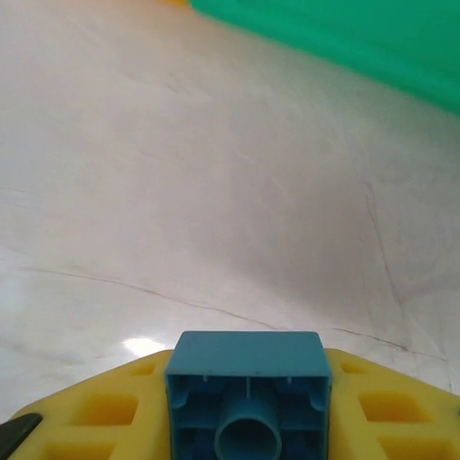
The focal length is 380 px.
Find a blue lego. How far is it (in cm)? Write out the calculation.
Pixel: (248, 392)
Endpoints: (168, 395), (328, 395)
Span in the image = 328 - 168 = 160 px
Actual span ≈ 2.8 cm
Distance from the camera = focal length × actual span / span in the image = 380 × 2.8 / 160 = 6.7 cm
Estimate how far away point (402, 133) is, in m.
0.130
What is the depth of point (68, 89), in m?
0.158
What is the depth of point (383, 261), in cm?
13.3
